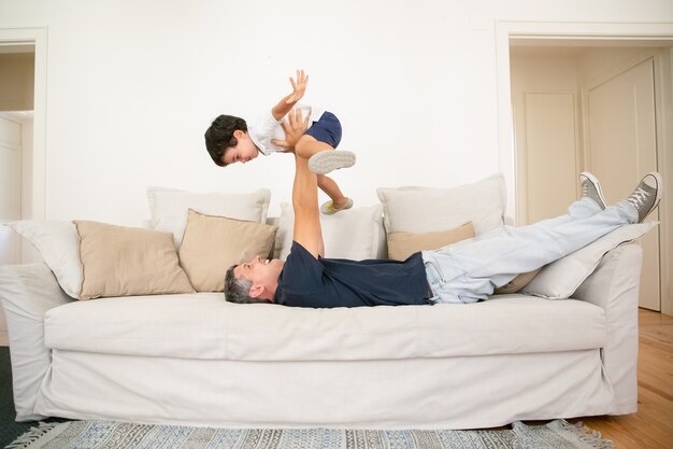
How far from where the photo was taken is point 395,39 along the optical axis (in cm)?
324

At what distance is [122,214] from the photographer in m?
3.23

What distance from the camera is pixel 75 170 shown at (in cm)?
326

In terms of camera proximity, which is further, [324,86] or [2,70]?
[2,70]

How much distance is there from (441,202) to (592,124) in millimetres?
3766

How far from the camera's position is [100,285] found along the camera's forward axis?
77.4 inches

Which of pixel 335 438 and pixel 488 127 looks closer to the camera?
pixel 335 438

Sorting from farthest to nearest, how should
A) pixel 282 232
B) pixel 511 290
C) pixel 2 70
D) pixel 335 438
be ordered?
pixel 2 70 > pixel 282 232 > pixel 511 290 > pixel 335 438

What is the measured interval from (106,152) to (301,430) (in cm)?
259

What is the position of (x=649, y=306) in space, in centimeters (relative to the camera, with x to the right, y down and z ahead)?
(299, 78, 424)

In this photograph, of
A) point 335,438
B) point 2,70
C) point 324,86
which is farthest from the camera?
point 2,70

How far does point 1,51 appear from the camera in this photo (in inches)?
138

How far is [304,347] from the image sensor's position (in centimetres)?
157

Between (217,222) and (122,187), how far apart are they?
1.28 metres

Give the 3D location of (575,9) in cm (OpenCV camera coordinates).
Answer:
(179, -161, 333)

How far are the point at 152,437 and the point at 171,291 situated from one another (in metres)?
0.77

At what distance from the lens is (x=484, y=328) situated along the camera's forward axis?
5.18 feet

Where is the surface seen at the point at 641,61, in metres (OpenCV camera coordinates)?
(2.88, -1.54, 4.21)

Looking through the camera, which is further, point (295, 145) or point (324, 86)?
point (324, 86)

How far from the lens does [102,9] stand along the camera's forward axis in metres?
3.28

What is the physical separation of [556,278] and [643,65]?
3.54 meters

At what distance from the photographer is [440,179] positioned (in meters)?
3.24

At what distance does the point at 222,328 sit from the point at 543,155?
4876mm
